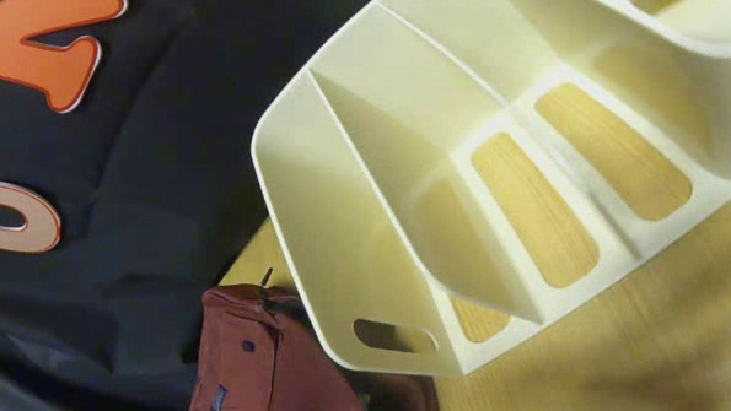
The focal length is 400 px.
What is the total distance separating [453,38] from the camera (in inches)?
11.55

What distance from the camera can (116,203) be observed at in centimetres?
52.6

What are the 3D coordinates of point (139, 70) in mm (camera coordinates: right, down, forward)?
(-270, -195, 384)

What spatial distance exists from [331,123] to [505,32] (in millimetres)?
173

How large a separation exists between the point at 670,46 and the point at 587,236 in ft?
0.535

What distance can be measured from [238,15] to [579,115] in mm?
369

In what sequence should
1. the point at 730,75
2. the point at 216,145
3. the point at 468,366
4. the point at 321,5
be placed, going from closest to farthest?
the point at 730,75 < the point at 468,366 < the point at 321,5 < the point at 216,145

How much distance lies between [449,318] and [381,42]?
0.848 feet

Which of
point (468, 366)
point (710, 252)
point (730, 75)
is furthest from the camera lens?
point (468, 366)

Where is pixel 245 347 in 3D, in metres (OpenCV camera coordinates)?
(-0.137, 0.167, 0.390)

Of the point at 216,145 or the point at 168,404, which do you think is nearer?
the point at 216,145

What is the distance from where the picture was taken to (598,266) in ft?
0.729

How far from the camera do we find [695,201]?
0.615ft

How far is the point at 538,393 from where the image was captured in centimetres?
21.4

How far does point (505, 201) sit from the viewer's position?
1.005ft

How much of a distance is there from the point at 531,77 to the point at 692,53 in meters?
0.223

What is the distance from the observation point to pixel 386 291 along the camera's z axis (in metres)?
0.296

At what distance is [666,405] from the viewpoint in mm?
147

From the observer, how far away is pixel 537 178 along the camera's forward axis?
292 mm

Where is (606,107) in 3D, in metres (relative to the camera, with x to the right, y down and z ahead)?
(0.188, -0.102, 0.271)

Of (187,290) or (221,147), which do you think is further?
(187,290)

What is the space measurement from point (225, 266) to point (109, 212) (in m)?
0.277

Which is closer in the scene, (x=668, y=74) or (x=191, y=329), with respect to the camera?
(x=668, y=74)
